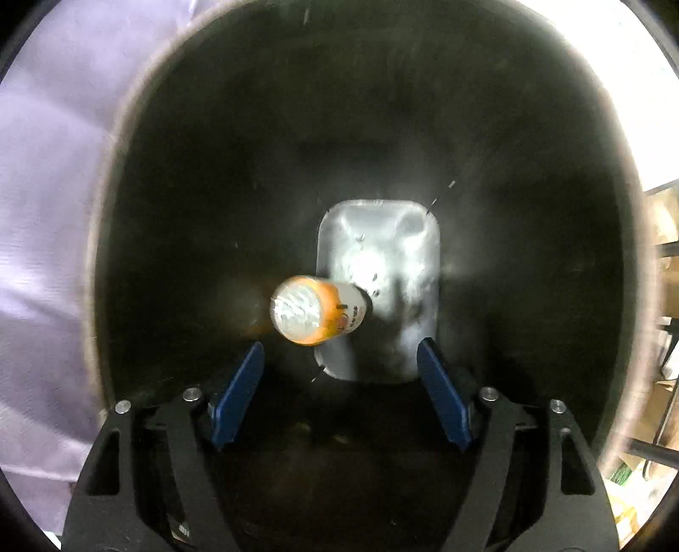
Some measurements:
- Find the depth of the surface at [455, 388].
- 8.2 cm.
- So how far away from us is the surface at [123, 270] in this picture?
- 9.3 cm.
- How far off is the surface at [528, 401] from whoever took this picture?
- 7.9 cm.
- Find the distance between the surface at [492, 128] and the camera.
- 10.0 cm.
